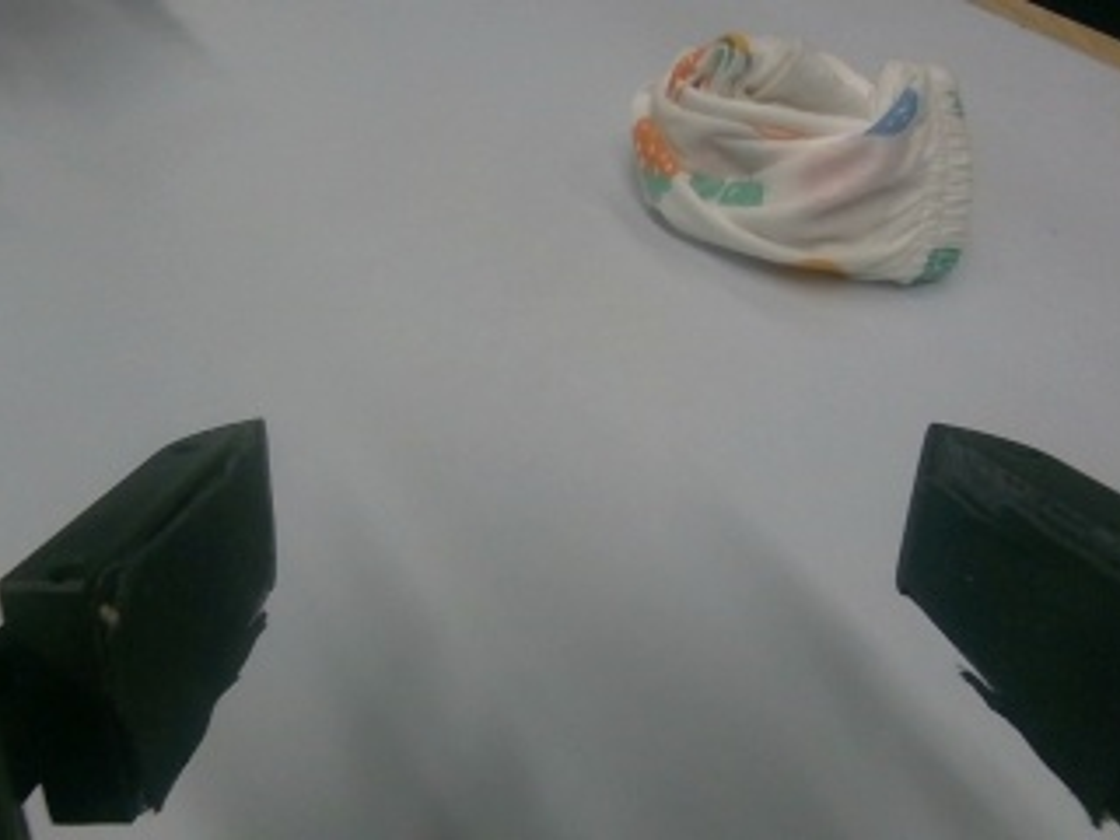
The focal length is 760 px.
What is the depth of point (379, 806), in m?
0.14
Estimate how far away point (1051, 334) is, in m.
0.23
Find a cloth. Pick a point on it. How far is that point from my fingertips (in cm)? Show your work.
Where the fingertips would meet: pixel (570, 463), depth: about 11.2 cm
Cloth: pixel (803, 162), depth: about 21.6 cm
Forward = object depth - fingertip depth = 21.6 - 11.2 = 10.4 cm
Right of the fingertips: about 7.5 cm
Down from the fingertips: about -7.9 cm
Straight-line distance = sqrt(forward^2 + right^2 + down^2) = sqrt(10.4^2 + 7.5^2 + (-7.9)^2) = 15.1 cm
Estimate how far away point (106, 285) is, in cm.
21.3
